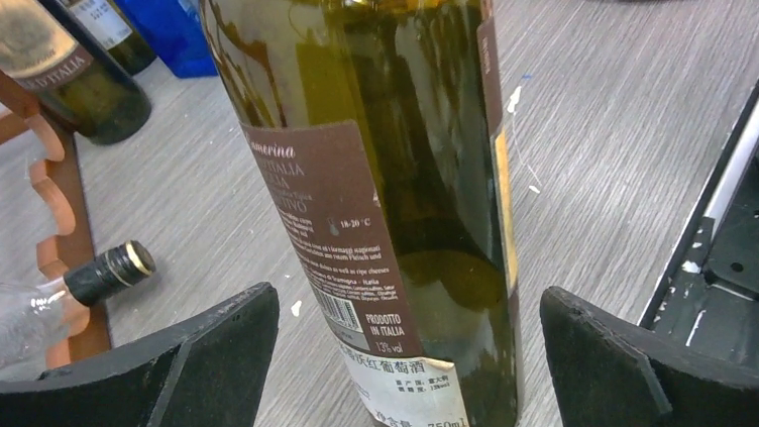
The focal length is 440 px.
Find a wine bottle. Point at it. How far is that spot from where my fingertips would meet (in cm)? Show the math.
Where the fingertips would meet: at (408, 297), depth ≈ 14.9 cm
Wine bottle: at (48, 55), depth ≈ 34.6 cm
Ahead = object depth - fingertip depth = 34.6 - 14.9 = 19.7 cm
Right of the fingertips ≈ -29.2 cm
Down from the fingertips ≈ -17.0 cm
Total distance = √(ahead² + right² + down²) = √(19.7² + (-29.2)² + (-17.0)²) = 39.1 cm
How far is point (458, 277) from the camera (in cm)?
12.3
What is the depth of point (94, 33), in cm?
43.2
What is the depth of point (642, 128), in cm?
31.4
